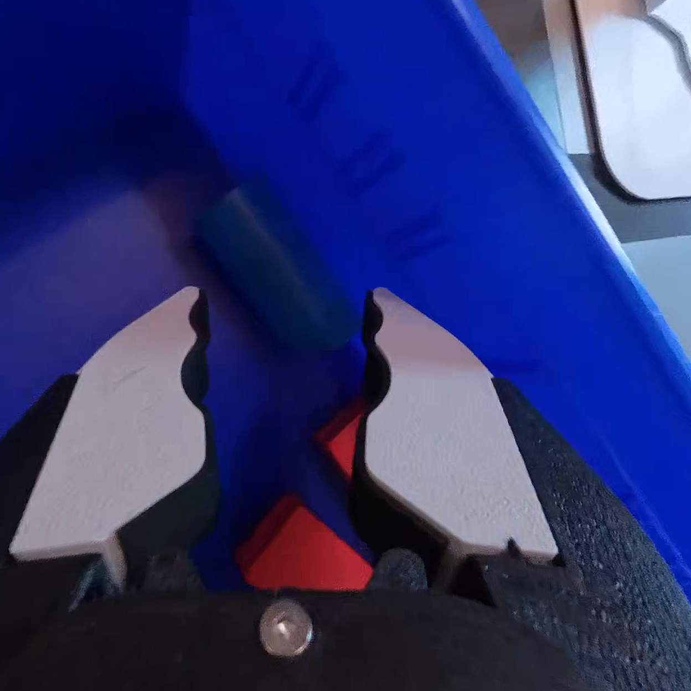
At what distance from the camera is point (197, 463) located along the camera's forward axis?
0.235ft

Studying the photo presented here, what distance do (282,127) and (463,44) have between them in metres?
0.060

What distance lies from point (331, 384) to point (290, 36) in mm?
118

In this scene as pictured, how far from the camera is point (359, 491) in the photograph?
0.252 feet

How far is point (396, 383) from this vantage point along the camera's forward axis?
9.3 cm

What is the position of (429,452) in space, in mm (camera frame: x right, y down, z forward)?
(13, 18, 79)

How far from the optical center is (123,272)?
0.473 ft

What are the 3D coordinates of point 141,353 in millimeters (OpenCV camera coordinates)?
(-46, 2, 93)

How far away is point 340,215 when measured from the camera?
0.135 metres

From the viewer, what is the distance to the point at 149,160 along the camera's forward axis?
0.148m

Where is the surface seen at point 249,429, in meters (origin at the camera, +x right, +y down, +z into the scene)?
(-0.037, 0.031, 0.164)

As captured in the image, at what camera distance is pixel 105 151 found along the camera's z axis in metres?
0.141

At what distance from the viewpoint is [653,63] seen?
0.851ft

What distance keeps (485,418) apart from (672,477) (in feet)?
0.210

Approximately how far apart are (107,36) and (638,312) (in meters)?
0.139

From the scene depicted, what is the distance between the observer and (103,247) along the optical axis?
0.464ft

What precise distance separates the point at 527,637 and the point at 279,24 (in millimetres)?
124
